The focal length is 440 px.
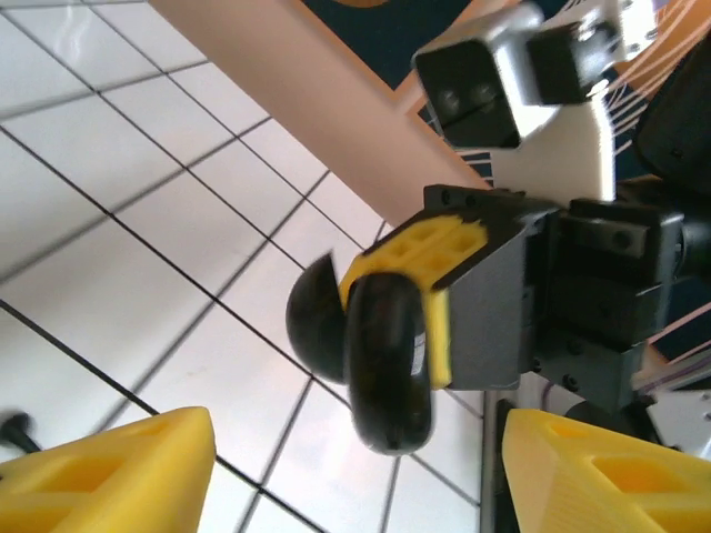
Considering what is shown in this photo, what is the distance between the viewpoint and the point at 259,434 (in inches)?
11.90

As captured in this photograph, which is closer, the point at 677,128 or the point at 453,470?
the point at 677,128

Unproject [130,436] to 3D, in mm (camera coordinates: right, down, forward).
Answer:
(-39, 29, 76)

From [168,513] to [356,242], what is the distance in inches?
17.99

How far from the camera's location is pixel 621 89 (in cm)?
50.9

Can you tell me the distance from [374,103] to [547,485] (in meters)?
0.58

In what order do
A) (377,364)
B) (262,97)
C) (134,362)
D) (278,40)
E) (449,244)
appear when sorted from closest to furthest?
(377,364) → (449,244) → (134,362) → (278,40) → (262,97)

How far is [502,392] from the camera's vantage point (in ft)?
1.70

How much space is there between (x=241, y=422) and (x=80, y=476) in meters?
0.24

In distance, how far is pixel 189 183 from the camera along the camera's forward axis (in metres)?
0.40

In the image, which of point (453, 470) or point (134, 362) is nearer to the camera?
point (134, 362)

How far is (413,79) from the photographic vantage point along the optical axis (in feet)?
1.86

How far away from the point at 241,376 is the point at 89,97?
0.28 metres

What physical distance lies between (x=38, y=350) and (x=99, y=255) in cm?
7.9

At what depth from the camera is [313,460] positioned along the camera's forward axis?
31.8 centimetres

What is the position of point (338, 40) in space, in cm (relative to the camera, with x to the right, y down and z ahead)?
(-2.0, -29.6, 56.6)

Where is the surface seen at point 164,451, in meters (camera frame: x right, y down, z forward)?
(-0.031, 0.030, 0.073)

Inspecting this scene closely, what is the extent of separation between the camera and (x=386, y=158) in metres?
0.63

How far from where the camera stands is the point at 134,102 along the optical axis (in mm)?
414

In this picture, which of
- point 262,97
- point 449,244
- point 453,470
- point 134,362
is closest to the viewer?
point 449,244

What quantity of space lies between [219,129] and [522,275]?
41.6cm

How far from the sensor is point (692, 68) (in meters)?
0.17

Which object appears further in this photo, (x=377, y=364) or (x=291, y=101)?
(x=291, y=101)
